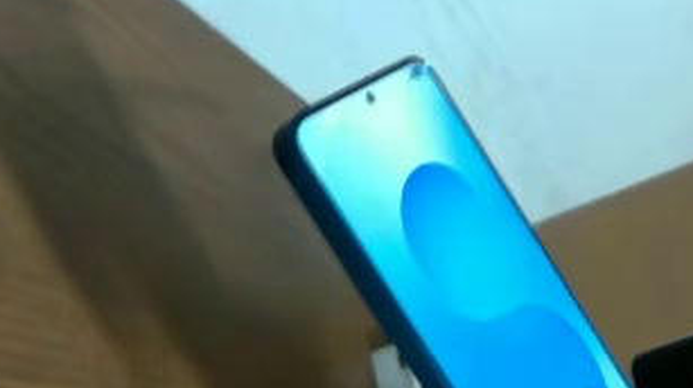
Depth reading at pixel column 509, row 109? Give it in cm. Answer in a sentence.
The depth is 69.9 cm.
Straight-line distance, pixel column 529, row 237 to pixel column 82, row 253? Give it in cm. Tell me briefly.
~19.7 cm
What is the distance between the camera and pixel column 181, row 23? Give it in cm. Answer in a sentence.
It's roughly 47.6 cm from the lens.
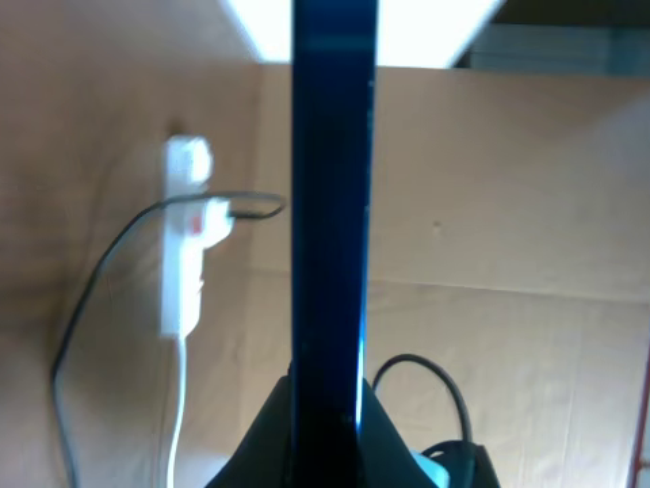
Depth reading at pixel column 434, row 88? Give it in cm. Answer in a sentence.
The depth is 83.0 cm.
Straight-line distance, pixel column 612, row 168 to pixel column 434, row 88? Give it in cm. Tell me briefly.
~36.4 cm
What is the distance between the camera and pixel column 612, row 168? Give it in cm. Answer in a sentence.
It's roughly 80.8 cm from the lens.
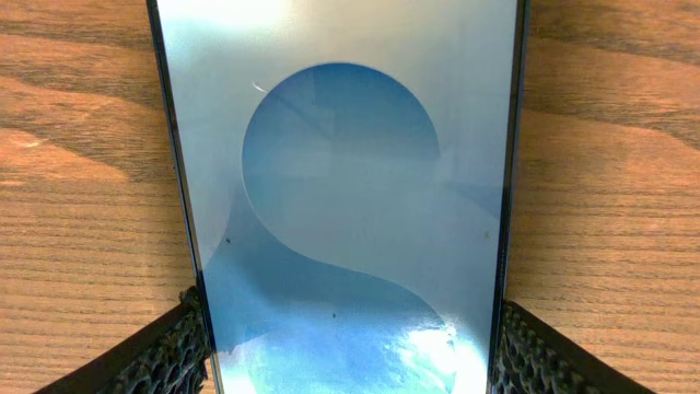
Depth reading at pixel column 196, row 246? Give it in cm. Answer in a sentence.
The depth is 8.6 cm.
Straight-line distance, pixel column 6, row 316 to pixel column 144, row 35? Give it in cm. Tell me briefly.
~9.3 cm
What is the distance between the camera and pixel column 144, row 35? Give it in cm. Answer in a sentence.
It's roughly 8.0 cm from the lens.
